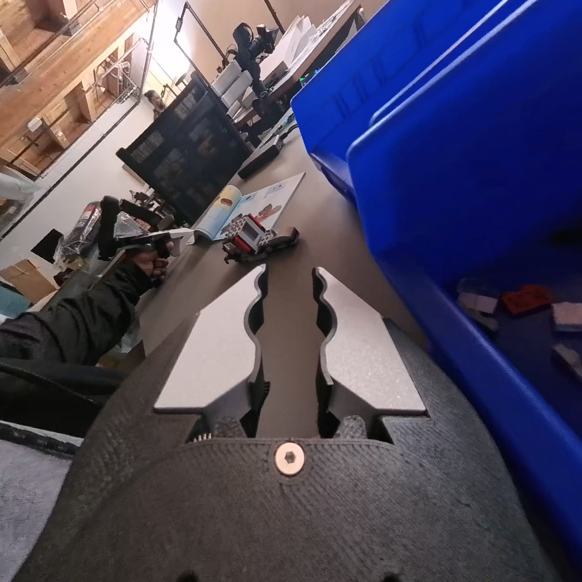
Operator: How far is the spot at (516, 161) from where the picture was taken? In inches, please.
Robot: 4.3 inches.
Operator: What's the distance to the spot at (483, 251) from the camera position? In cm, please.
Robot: 13.7 centimetres.
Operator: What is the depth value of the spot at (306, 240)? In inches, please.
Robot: 11.3 inches.
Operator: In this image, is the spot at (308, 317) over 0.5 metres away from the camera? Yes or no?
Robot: No.
